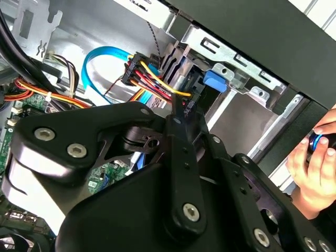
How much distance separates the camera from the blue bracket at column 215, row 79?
Its depth is about 14.3 cm.
